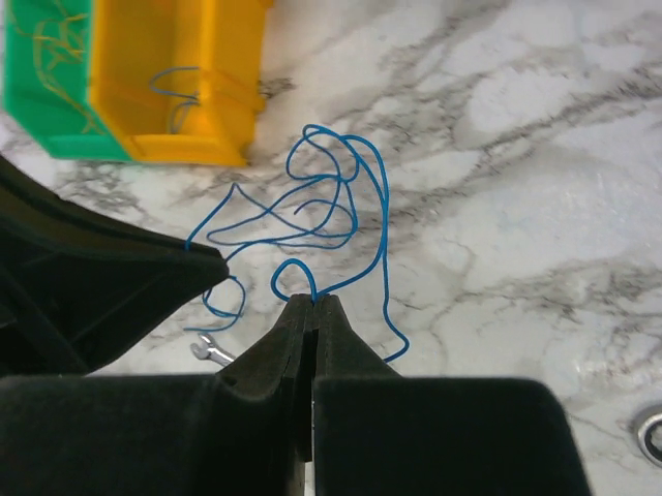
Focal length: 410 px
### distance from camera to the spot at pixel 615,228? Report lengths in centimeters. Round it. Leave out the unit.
26

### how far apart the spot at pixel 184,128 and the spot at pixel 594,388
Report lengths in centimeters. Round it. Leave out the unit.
40

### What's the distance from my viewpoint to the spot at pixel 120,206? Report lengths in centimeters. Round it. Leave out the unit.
43

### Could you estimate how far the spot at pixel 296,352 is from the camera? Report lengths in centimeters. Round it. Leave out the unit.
9

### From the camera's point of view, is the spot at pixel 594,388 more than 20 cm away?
Yep

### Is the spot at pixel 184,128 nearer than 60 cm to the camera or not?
Yep

